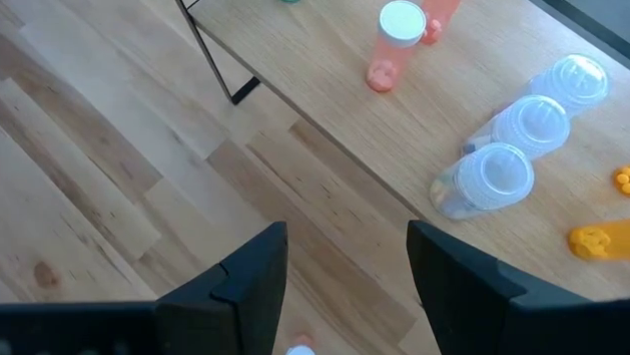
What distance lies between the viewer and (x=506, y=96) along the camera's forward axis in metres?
0.24

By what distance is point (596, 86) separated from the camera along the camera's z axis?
0.553 ft

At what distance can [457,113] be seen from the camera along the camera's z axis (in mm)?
232

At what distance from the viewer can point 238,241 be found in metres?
0.35

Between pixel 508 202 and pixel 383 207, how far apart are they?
8.34 inches

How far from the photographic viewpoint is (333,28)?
0.818 ft

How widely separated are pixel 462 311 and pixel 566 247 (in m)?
0.19

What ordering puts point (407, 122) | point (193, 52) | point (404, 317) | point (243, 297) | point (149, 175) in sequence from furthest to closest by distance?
point (193, 52) → point (149, 175) → point (404, 317) → point (407, 122) → point (243, 297)

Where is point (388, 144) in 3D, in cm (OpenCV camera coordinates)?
(5.1, -2.3, 22.5)

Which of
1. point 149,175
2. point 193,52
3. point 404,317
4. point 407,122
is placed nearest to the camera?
point 407,122

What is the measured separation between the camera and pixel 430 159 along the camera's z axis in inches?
8.76

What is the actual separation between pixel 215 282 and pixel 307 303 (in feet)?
0.96

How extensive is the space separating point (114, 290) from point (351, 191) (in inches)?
10.62

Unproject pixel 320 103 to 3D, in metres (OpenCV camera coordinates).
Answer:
(0.004, -0.053, 0.233)

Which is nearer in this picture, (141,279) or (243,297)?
(243,297)

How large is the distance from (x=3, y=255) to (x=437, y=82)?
1.496 feet

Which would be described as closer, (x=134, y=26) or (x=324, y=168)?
(x=324, y=168)

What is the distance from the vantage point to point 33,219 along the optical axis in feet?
1.16

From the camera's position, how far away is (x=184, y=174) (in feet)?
1.21

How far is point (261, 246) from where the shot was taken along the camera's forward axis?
85mm

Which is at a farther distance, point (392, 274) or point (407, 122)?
point (392, 274)

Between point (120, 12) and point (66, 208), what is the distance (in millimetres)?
255

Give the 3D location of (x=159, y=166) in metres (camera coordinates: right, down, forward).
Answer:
(-0.176, -0.012, 0.370)
